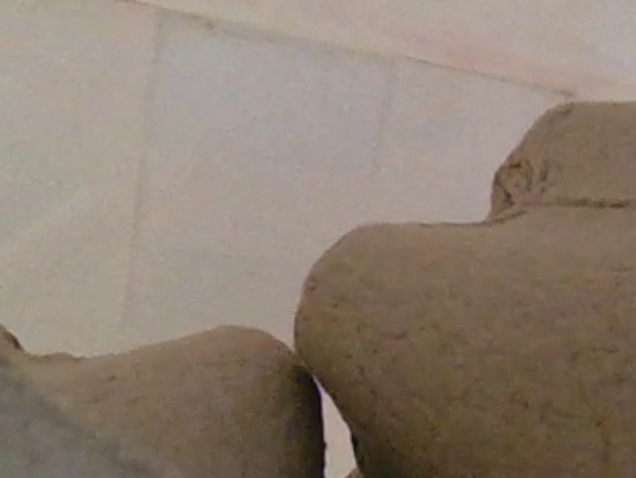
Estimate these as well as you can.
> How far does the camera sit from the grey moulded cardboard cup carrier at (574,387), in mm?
62
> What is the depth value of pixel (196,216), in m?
0.261
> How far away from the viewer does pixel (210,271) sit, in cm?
26.5
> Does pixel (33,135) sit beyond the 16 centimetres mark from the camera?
yes
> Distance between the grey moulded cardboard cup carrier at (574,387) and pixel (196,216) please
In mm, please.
208
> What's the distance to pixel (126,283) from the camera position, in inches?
10.1
